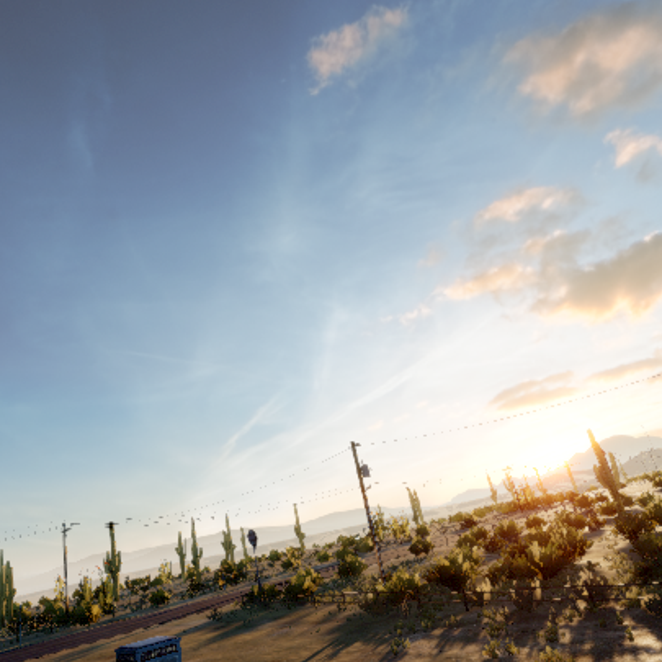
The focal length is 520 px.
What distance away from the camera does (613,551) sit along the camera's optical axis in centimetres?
3065

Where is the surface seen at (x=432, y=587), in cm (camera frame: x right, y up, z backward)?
(524, -1429, -2881)

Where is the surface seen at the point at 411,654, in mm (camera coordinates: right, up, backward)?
(2446, -10688, -16971)

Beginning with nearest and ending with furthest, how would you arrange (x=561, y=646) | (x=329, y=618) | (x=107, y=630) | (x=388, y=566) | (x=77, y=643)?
(x=561, y=646)
(x=329, y=618)
(x=77, y=643)
(x=107, y=630)
(x=388, y=566)

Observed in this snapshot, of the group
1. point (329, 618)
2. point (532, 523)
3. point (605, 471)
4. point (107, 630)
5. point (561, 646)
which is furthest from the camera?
point (532, 523)

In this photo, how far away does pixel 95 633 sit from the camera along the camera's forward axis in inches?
1284

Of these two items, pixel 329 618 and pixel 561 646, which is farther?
pixel 329 618

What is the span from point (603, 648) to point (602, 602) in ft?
17.5

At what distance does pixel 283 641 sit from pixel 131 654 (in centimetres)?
1401

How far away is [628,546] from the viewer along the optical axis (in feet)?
109

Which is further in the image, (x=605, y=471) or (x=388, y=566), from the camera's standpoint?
(x=605, y=471)

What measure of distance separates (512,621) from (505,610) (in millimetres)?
540

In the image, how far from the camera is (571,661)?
1379cm

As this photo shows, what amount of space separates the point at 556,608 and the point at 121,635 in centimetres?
2528

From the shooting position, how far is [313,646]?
20.1 m

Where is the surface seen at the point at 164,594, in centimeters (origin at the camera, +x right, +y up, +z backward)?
(-1541, -2432, -4475)

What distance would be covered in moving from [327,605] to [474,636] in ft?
44.8

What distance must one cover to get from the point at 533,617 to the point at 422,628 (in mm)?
4040

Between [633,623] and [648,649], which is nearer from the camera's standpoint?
[648,649]

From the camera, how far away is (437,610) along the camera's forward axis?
76.9 feet

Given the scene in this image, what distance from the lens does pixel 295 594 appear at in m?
31.9

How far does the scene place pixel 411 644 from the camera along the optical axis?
18.1 meters
